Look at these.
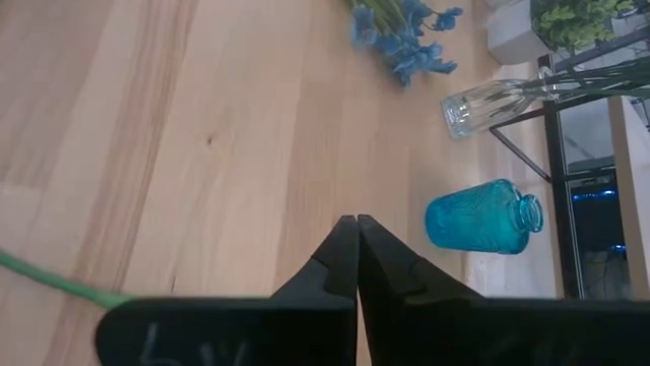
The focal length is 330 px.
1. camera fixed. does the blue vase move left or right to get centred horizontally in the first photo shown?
Left.
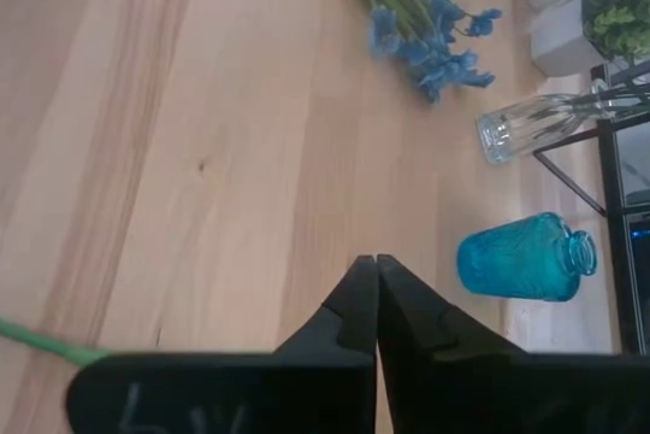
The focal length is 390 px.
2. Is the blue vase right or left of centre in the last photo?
Right.
